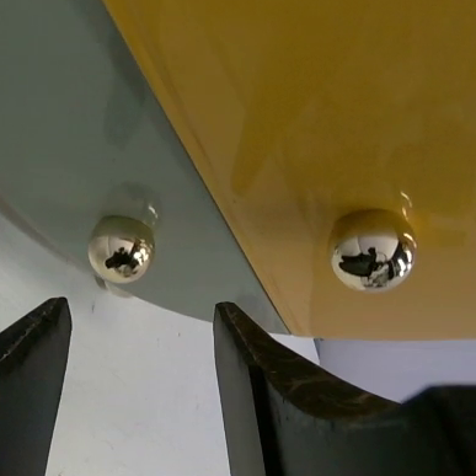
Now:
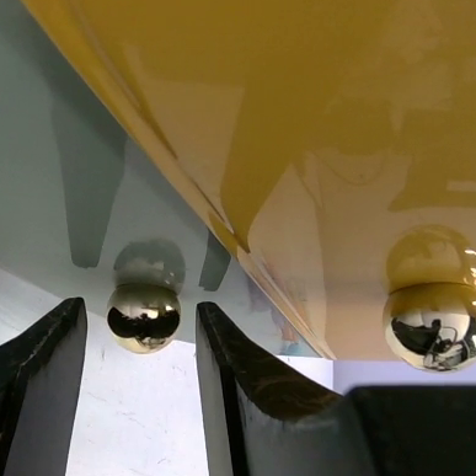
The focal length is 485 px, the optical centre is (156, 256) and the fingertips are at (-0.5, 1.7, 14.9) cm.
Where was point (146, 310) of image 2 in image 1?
[123, 242]
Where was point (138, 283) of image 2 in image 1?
[119, 216]
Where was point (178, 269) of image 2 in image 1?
[159, 207]
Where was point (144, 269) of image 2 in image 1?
[127, 204]
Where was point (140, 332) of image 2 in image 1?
[117, 262]
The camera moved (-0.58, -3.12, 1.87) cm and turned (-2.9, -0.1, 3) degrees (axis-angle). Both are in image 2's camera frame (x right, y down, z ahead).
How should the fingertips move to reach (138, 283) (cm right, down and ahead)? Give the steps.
Match in image 1: (119, 216)
Lens distortion: small
Without the rotation = (119, 216) rotated by (2.9, 0.1, -3) degrees = (117, 193)
Parallax in y = 193 - 283 = -90 px
Pixels from centre = 193 - 256 = -63 px
Depth = (focal length · move down - pixels from centre · move ahead) / parallax = (485 · (-3.12) - (-63) · 1.87) / (-90) = (-1513.2 - (-117.81)) / (-90) = -1395.39 / (-90) = 15.5 cm
Right of the camera = (x - centre x) · depth / focal length = (138 - 156) · 15.5 / 485 = -0.6 cm
Down from the camera = (y - centre y) · depth / focal length = (283 - 256) · 15.5 / 485 = 0.9 cm
From the fingertips = (right, down, depth) - fingertips = (-0.6, 0.9, 15.5) - (-0.5, 1.7, 14.9) = (-0.1, -0.8, 0.6) cm
Between the fingers? maybe
